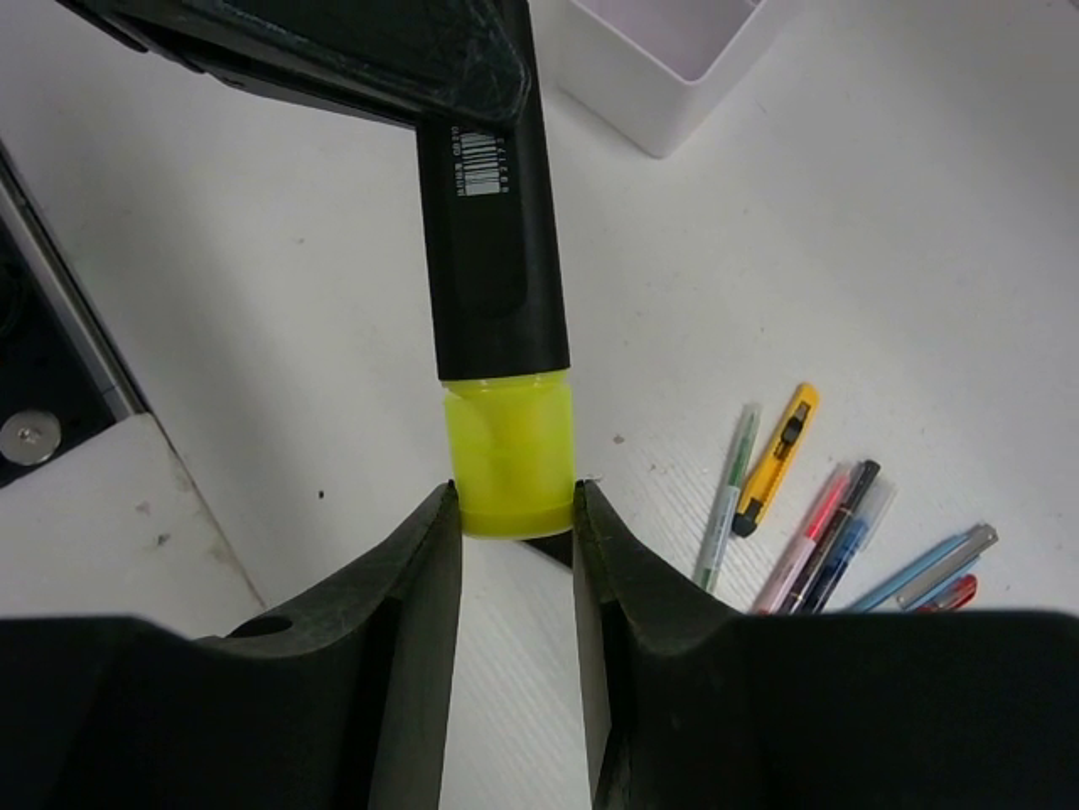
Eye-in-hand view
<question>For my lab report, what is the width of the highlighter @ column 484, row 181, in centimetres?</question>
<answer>2.5</answer>
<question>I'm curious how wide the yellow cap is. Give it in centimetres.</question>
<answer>2.4</answer>
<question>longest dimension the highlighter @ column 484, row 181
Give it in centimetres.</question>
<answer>8.0</answer>
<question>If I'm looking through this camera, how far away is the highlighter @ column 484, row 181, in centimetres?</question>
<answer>12.6</answer>
